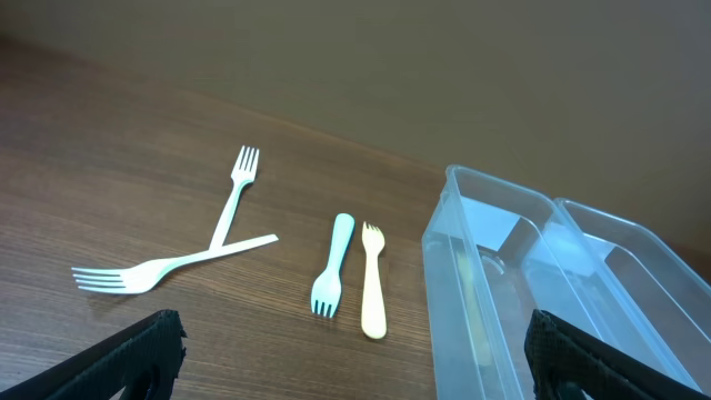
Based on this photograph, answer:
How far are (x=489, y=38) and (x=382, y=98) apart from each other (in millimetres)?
175

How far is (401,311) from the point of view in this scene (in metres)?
0.336

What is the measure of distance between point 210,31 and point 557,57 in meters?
0.511

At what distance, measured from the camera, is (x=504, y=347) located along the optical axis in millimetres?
197

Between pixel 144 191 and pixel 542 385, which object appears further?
pixel 144 191

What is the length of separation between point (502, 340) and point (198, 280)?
0.758 feet

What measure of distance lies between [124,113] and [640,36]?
2.326ft

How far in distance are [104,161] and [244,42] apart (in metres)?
0.271

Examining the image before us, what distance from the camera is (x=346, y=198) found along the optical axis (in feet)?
1.530

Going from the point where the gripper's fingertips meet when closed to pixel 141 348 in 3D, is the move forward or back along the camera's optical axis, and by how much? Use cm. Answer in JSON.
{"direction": "back", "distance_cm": 1.8}

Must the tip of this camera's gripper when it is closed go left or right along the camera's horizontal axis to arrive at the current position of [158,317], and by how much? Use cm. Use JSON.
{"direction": "left", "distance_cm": 4.7}

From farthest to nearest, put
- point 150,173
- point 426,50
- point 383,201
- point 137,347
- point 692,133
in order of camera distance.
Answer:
point 692,133 → point 426,50 → point 383,201 → point 150,173 → point 137,347

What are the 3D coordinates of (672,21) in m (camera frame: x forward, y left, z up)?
(0.486, -0.430, 0.244)

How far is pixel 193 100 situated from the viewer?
0.559 meters

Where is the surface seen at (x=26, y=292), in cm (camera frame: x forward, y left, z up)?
(24.3, 22.4, -6.2)

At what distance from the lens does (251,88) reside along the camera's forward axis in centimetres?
57.5

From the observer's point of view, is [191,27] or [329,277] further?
[191,27]

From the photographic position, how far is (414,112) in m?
0.583

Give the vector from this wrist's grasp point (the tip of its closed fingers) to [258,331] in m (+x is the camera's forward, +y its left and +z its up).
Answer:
(0.179, 0.073, -0.066)

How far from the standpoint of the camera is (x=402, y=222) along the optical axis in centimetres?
46.1

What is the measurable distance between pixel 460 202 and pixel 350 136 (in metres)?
0.317

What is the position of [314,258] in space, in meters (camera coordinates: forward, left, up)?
(0.358, 0.041, -0.057)

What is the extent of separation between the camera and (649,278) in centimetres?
41.2

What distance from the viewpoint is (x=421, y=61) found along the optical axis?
0.538 m

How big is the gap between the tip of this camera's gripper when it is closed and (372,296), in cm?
24.7

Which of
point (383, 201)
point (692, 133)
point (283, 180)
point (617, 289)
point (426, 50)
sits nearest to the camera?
point (617, 289)

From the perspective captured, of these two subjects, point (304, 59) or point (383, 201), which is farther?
point (304, 59)
